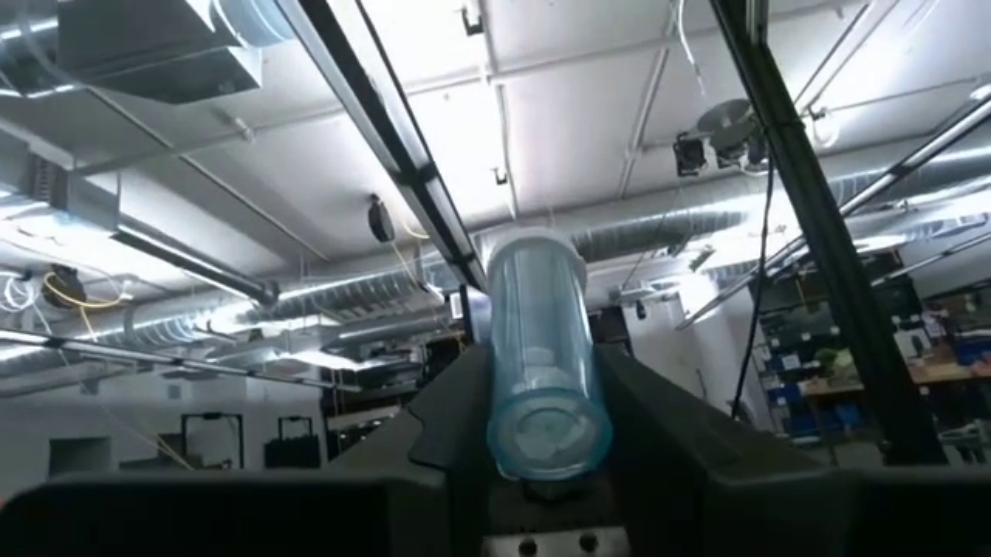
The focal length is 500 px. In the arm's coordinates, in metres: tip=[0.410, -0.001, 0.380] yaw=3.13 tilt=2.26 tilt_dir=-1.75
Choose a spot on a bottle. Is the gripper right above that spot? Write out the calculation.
Bottle: pixel (538, 355)
Spot straight below the gripper: (545, 370)
Gap right in the image ≈ -0.003 m
Gap up in the image ≈ -0.017 m, ignoring height (the point only appears above the landing spot because of the viewpoint)
Image right, in the arm's axes = (cos(yaw), sin(yaw)) = (cos(3.13), sin(3.13)) = (-1.000, 0.012)
Image up, in the arm's axes = (-sin(yaw), cos(yaw)) = (-0.012, -1.000)
Move = gap right · image right + gap up · image up = -0.003 · (-1.000, 0.012) + (-0.017) · (-0.012, -1.000) = (0.003, 0.017) m
New position = tip + move = (0.410, -0.001) + (0.003, 0.017) = (0.413, 0.016) m
Distance to move = √(0.003² + 0.017²) = 0.017 m
Lined up (within 0.02 m)? 0.017 < 0.02, so yes
